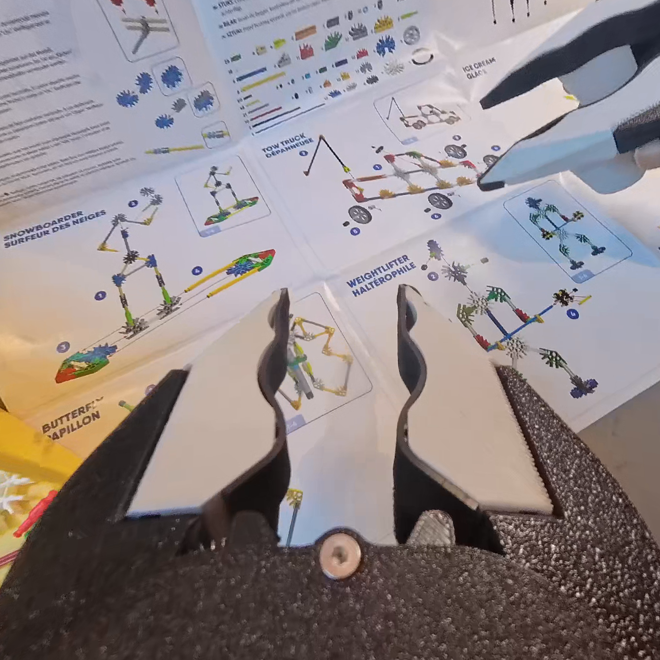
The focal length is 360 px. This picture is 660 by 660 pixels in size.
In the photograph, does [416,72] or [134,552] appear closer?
[134,552]

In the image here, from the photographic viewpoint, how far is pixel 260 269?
23.5 centimetres

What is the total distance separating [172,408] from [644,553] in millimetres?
92

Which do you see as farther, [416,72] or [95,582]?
[416,72]

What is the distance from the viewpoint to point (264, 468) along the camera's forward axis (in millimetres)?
69

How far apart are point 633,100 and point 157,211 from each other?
27.8 cm

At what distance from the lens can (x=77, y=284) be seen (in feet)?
0.78

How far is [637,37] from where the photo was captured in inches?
6.56

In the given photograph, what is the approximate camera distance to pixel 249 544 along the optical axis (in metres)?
0.06

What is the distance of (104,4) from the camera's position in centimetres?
20.0

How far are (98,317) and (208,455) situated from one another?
19.6 cm

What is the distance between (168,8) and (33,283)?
18.6cm

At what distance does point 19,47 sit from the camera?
0.638ft

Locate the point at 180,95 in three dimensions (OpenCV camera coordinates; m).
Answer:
(-0.100, -0.159, 0.249)

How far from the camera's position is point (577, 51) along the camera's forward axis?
0.18m

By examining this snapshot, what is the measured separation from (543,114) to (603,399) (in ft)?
0.77

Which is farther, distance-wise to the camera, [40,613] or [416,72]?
[416,72]

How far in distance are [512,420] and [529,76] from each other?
21.8 cm

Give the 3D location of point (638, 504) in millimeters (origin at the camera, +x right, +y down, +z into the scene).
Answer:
(143, 81, 156)

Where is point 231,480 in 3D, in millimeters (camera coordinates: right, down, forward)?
(-18, 28, 67)

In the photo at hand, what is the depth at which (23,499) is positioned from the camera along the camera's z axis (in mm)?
179
